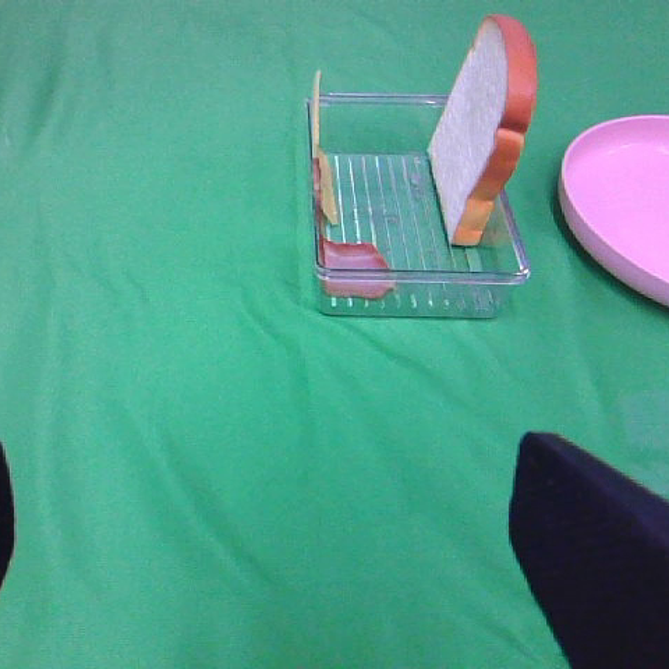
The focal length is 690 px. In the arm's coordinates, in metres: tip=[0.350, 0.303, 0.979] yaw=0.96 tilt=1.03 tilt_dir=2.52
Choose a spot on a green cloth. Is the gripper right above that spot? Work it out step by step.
Green cloth: pixel (261, 481)
Spot straight below the gripper: below the image
Error right in the image ≈ 0.012 m
Error up in the image ≈ 0.110 m
Image right, in the arm's axes = (cos(yaw), sin(yaw)) = (cos(0.96), sin(0.96)) = (0.574, 0.819)
Image up, in the arm's axes = (-sin(yaw), cos(yaw)) = (-0.819, 0.574)
Move = error right × image right + error up × image up = 0.012 × (0.574, 0.819) + 0.110 × (-0.819, 0.574) = (-0.083, 0.073) m
New position = tip + move = (0.350, 0.303) + (-0.083, 0.073) = (0.267, 0.376) m
Distance to move = √((-0.083)² + 0.073²) = 0.111 m
Lined up (within 0.02 m)? 0.111 ≥ 0.02, so no
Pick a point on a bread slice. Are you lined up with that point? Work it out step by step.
Bread slice: pixel (475, 147)
Spot straight below the gripper: below the image
Error right in the image ≈ 0.154 m
Error up in the image ≈ 0.320 m
Image right, in the arm's axes = (cos(yaw), sin(yaw)) = (cos(0.96), sin(0.96)) = (0.574, 0.819)
Image up, in the arm's axes = (-sin(yaw), cos(yaw)) = (-0.819, 0.574)
Move = error right × image right + error up × image up = 0.154 × (0.574, 0.819) + 0.320 × (-0.819, 0.574) = (-0.174, 0.310) m
New position = tip + move = (0.350, 0.303) + (-0.174, 0.310) = (0.176, 0.613) m
Distance to move = √((-0.174)² + 0.310²) = 0.355 m
Lined up (within 0.02 m)? 0.355 ≥ 0.02, so no
